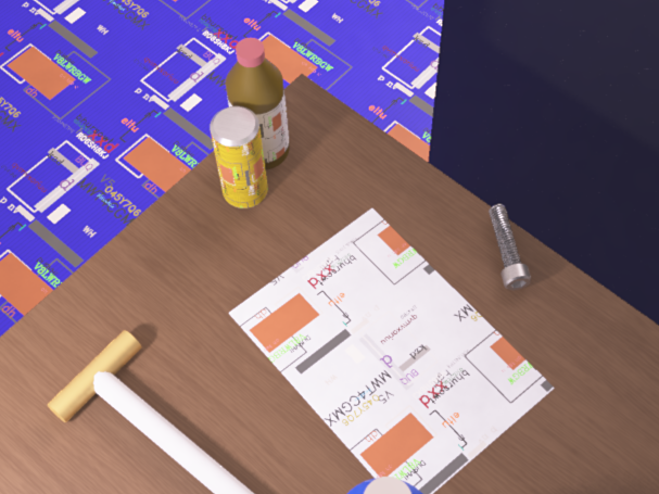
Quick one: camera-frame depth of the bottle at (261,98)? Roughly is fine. 118 cm
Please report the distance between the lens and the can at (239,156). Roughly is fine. 117 cm
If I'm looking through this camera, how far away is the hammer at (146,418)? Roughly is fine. 111 cm
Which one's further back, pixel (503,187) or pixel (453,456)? pixel (503,187)
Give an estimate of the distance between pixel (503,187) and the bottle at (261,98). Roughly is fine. 76 cm
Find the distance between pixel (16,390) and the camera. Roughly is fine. 116 cm
